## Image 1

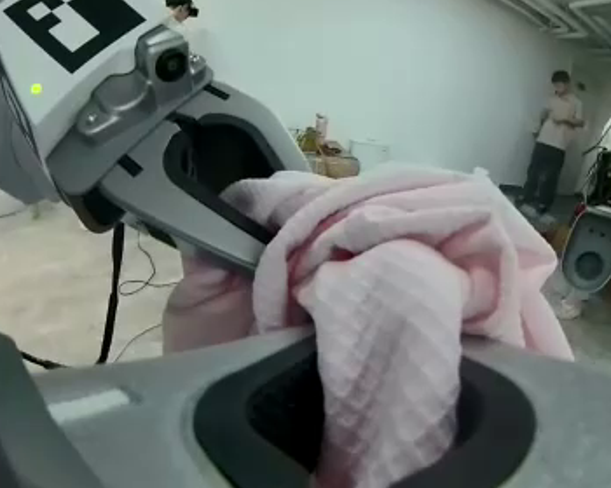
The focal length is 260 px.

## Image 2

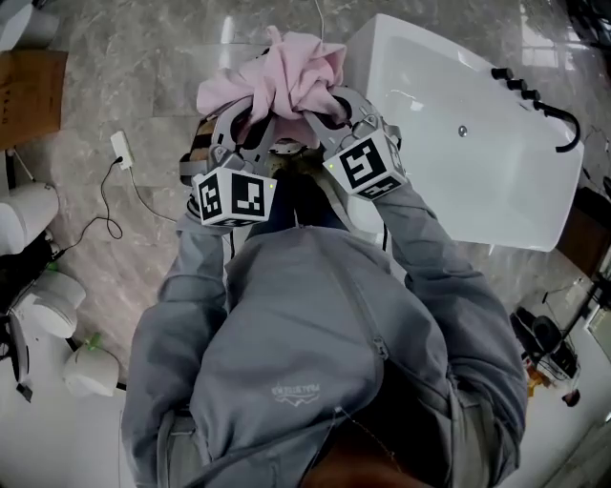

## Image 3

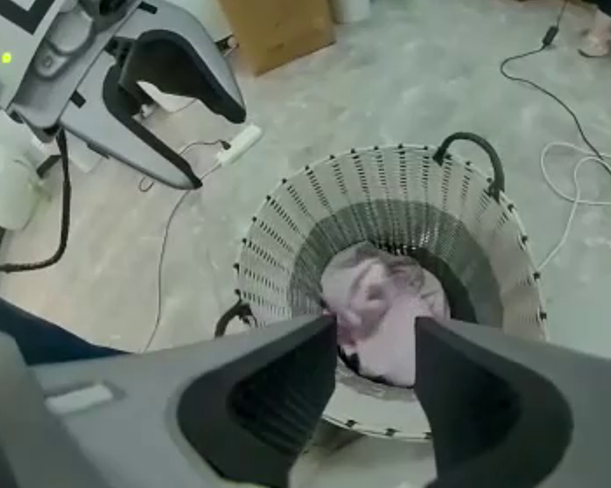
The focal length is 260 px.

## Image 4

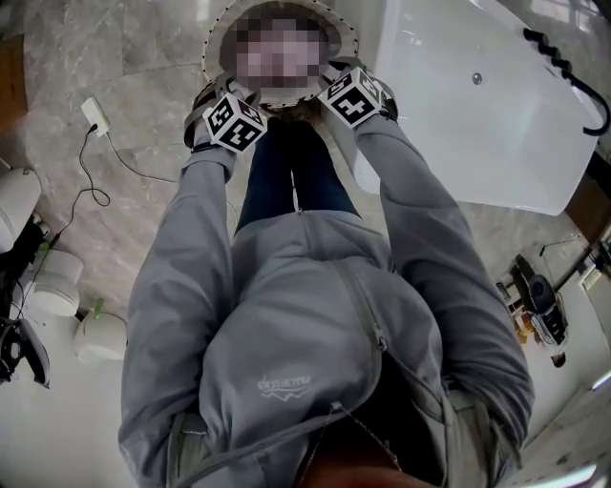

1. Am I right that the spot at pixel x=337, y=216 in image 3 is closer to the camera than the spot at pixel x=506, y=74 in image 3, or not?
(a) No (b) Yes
b
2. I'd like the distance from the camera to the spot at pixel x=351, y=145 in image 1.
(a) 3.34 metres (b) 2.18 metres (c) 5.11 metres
b
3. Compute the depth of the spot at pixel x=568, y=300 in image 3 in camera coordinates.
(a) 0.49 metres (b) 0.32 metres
a
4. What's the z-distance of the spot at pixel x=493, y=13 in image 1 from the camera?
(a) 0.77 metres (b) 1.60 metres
b
